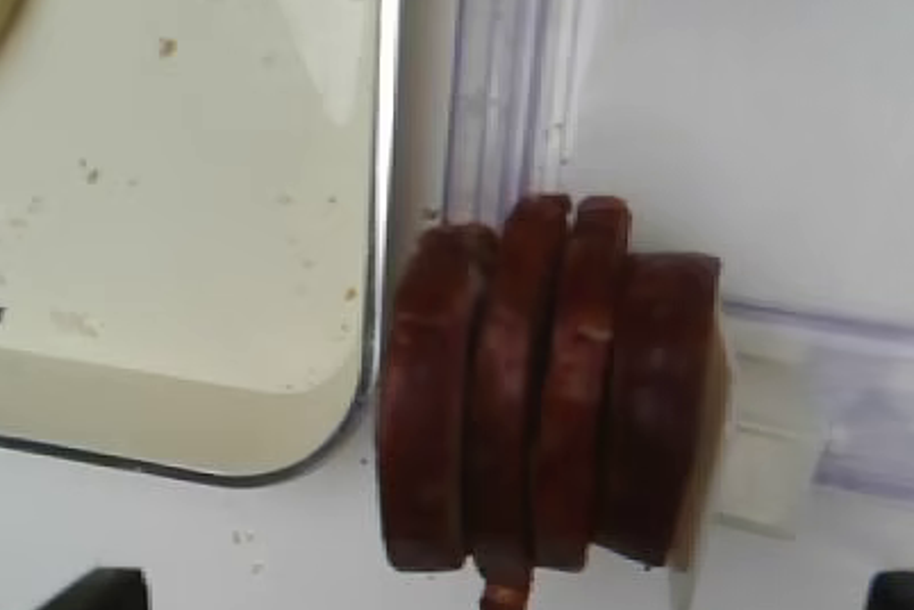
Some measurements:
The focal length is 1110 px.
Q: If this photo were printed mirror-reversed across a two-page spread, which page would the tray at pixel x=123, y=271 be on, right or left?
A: Right.
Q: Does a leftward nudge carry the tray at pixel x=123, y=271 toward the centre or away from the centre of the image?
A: Away from the centre.
